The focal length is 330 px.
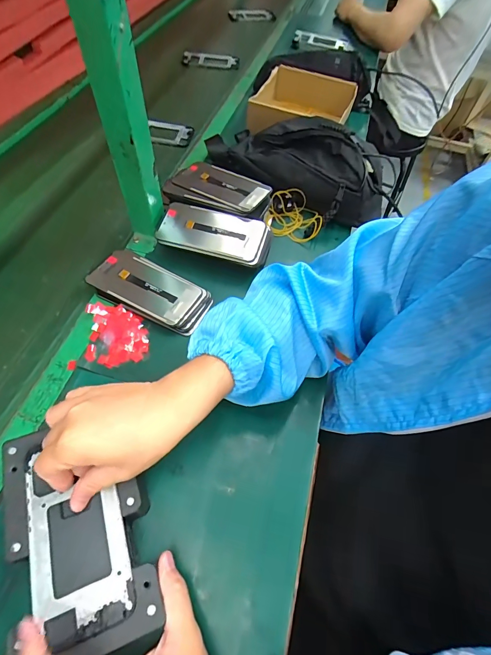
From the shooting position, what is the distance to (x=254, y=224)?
19.88 inches

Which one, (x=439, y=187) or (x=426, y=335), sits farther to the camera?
(x=439, y=187)

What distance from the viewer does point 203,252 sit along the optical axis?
1.609 feet

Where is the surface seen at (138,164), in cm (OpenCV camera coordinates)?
(-13.9, -21.2, 43.5)

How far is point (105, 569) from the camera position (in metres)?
0.277

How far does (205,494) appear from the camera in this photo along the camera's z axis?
1.170 ft

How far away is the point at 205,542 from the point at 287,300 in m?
0.262

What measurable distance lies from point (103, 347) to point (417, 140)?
4.833 feet

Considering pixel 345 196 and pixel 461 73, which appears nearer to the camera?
pixel 345 196

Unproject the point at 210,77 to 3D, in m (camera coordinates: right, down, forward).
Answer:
(-0.097, -0.690, 0.920)

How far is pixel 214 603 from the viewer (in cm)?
30.4

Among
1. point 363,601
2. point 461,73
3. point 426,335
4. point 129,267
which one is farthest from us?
point 461,73

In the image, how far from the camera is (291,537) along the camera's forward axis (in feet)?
1.119

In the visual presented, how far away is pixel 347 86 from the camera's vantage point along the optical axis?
2.534 ft

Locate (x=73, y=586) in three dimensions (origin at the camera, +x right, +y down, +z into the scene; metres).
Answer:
(-0.140, 0.210, 0.271)

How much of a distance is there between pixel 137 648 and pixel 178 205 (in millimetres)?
510

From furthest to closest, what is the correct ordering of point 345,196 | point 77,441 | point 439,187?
point 439,187 → point 345,196 → point 77,441

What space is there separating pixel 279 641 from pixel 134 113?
55.5 cm

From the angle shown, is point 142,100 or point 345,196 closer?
point 142,100

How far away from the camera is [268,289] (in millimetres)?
383

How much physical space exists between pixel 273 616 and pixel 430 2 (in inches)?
67.04

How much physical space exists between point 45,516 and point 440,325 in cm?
37.7

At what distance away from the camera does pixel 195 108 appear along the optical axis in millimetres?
1066
